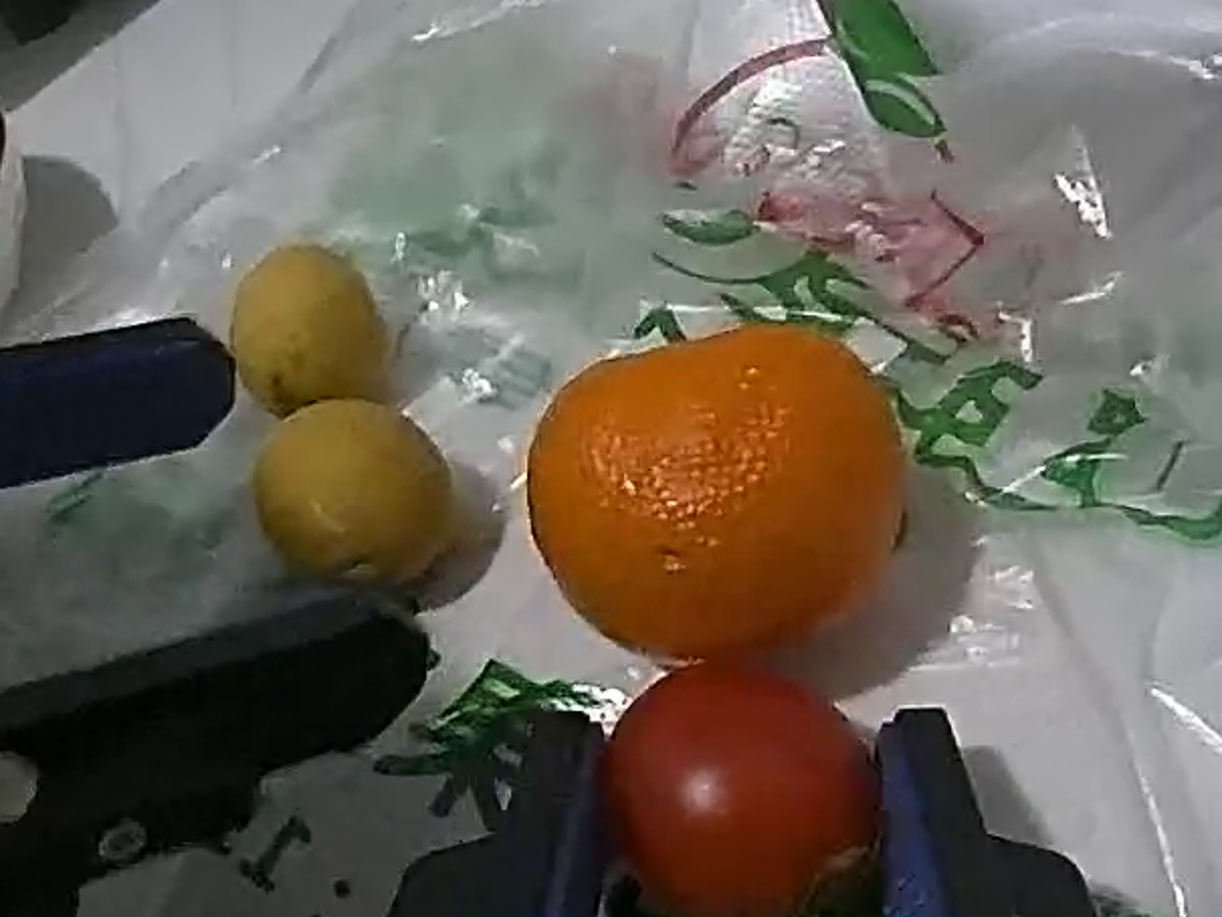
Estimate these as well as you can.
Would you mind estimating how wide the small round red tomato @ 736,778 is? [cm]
2.5 centimeters
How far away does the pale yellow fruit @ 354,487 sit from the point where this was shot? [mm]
150 millimeters
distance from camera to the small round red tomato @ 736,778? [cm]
11.0 centimeters
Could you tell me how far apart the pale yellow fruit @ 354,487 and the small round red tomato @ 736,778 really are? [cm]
6.6 centimeters
